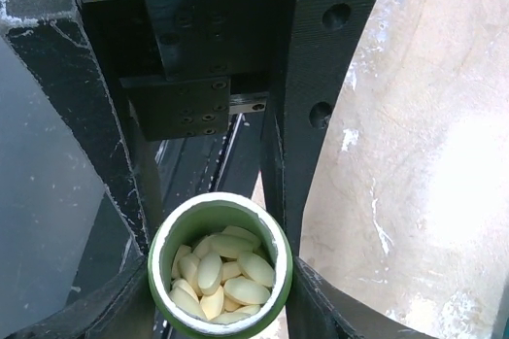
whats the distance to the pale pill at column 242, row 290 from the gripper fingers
Around 2.7 cm to the pale pill at column 242, row 290.
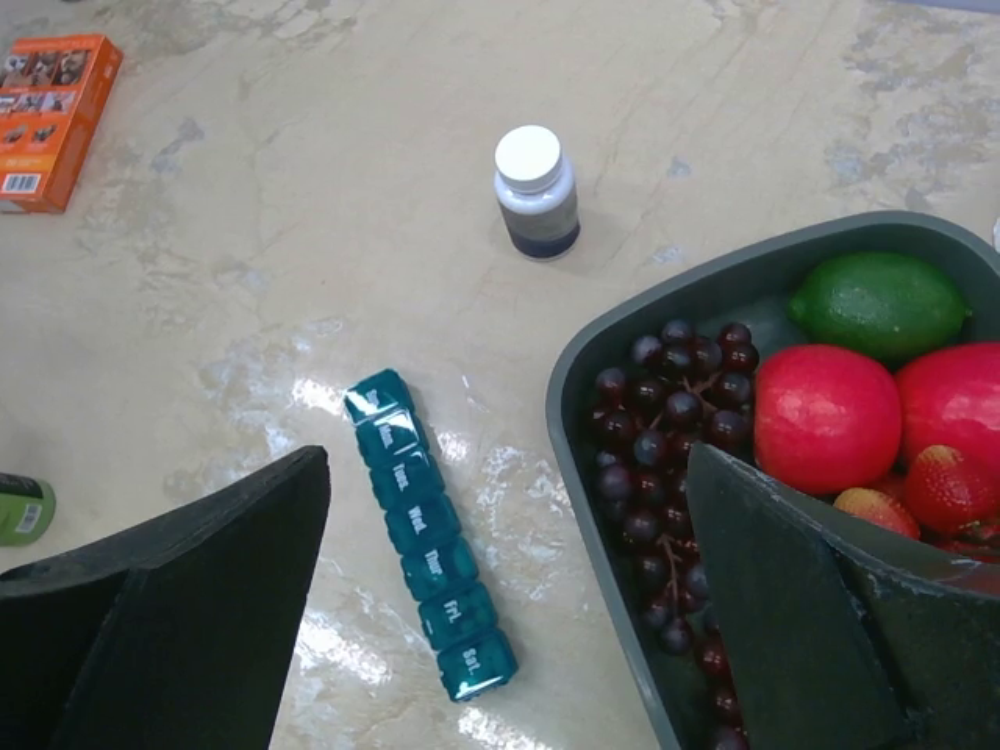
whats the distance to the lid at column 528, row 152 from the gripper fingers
Around 25.8 cm to the lid at column 528, row 152.
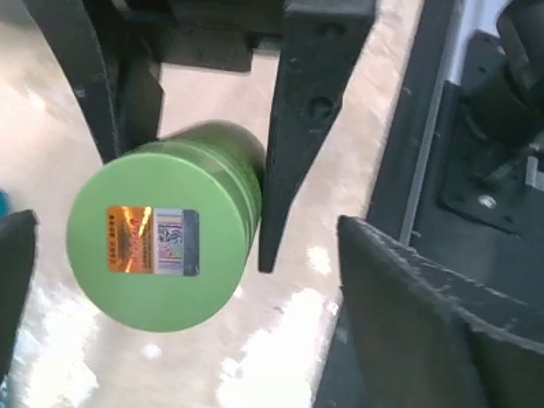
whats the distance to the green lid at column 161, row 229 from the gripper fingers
Around 0.9 cm to the green lid at column 161, row 229.
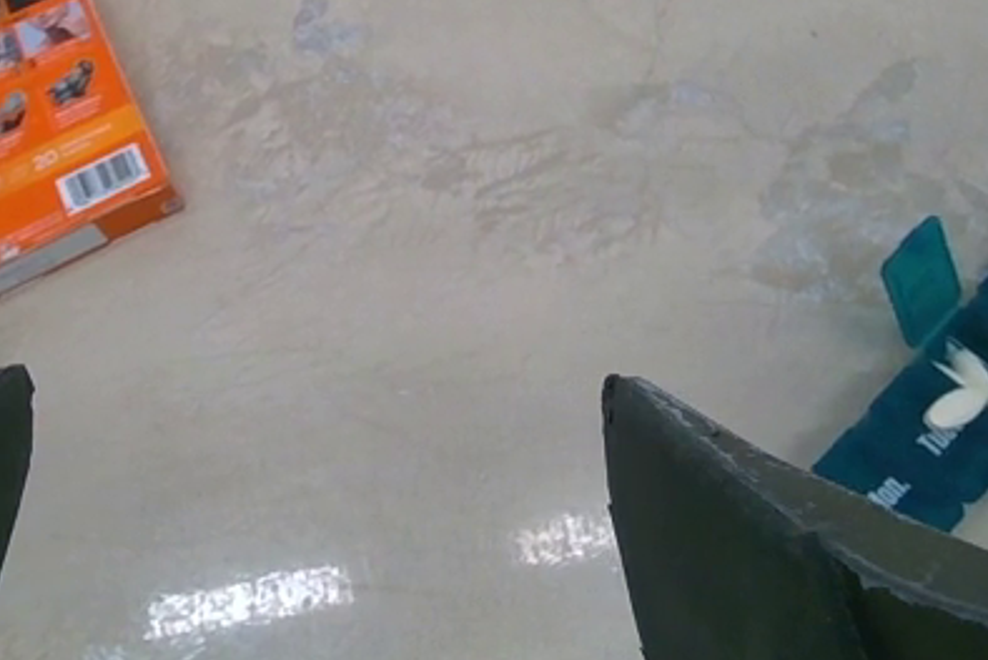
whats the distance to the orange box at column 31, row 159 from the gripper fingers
Around 28.4 cm to the orange box at column 31, row 159.
